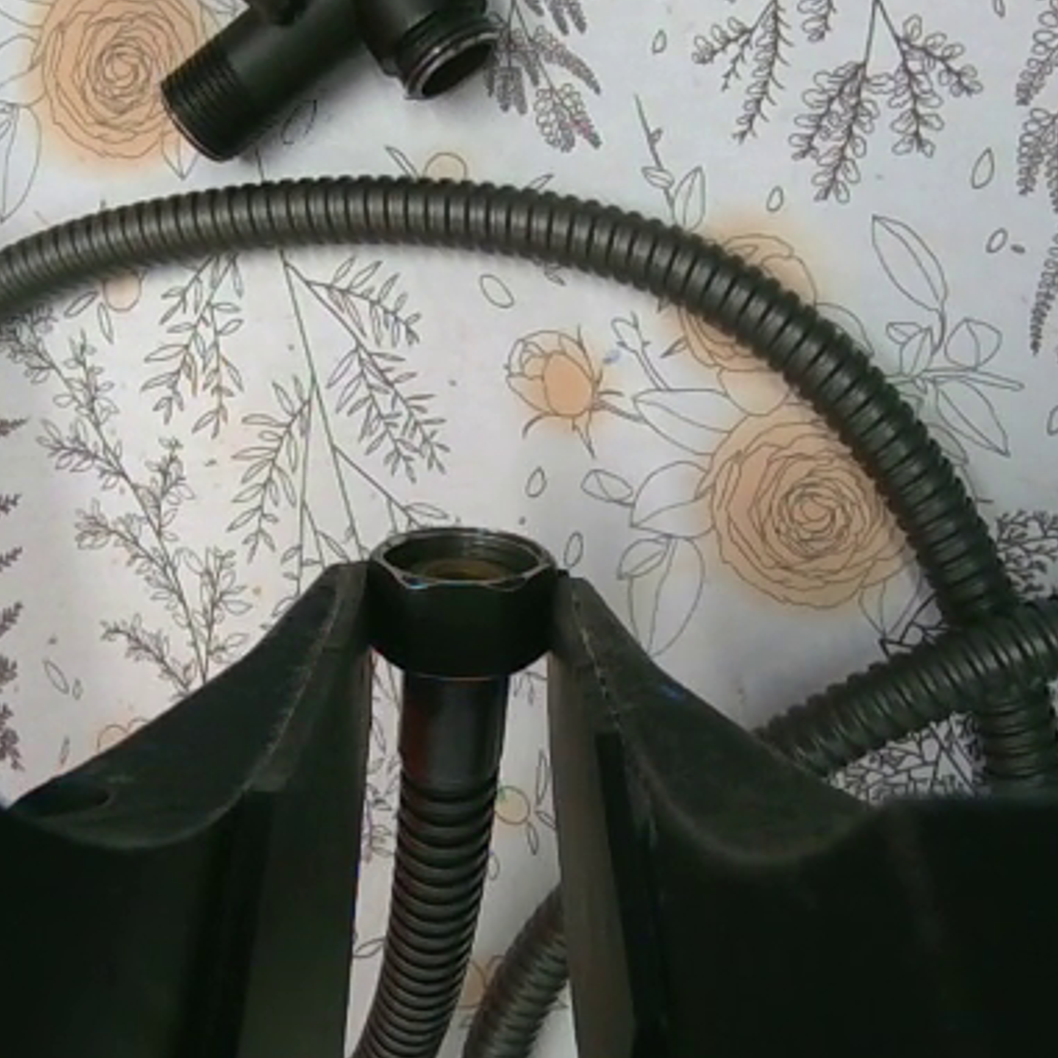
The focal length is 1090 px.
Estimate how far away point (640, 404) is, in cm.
21.6
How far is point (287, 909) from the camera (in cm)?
7.3
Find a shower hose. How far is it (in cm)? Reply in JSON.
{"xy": [1003, 648], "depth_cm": 18.1}
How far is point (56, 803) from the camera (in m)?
0.072
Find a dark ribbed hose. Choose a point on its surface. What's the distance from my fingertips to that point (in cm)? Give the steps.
Where the fingertips would meet: at (462, 597), depth ≈ 14.9 cm
Dark ribbed hose: at (448, 828), depth ≈ 14.5 cm
Ahead = object depth - fingertip depth = 14.5 - 14.9 = -0.4 cm
Right of the fingertips ≈ -0.2 cm
Down from the fingertips ≈ 3.1 cm
Distance = sqrt(ahead^2 + right^2 + down^2) = sqrt((-0.4)^2 + (-0.2)^2 + 3.1^2) = 3.1 cm
